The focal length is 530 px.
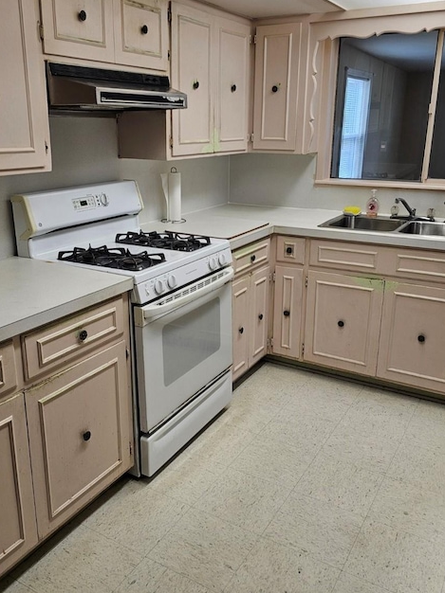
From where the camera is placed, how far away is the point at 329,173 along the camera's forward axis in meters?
3.66

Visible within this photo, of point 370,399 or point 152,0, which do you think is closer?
point 152,0

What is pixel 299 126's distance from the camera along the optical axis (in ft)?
11.0

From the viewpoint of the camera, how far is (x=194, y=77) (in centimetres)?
280

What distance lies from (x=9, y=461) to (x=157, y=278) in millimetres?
870

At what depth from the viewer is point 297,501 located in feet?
7.51

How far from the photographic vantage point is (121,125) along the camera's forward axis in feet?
9.07

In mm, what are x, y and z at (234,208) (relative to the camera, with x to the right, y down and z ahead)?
(86, -623, 3764)

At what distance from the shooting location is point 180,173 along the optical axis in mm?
3344

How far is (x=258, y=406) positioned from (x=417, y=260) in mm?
1173

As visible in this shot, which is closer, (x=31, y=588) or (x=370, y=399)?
(x=31, y=588)

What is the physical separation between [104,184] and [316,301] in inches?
56.6

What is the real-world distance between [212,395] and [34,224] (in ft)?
3.97

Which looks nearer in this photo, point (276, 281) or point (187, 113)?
point (187, 113)

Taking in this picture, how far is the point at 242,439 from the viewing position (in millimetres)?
2714

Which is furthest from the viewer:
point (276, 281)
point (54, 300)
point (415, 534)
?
point (276, 281)

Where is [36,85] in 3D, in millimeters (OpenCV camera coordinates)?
(-688, -781, 1921)

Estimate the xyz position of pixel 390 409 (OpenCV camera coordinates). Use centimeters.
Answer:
(93, 63, 303)

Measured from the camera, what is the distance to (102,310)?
1.97m

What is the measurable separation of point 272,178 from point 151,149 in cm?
130

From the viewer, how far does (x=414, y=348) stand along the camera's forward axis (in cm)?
303

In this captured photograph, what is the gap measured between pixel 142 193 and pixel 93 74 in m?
0.99

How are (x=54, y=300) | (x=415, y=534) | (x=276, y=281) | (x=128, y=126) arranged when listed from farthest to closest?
(x=276, y=281) → (x=128, y=126) → (x=415, y=534) → (x=54, y=300)
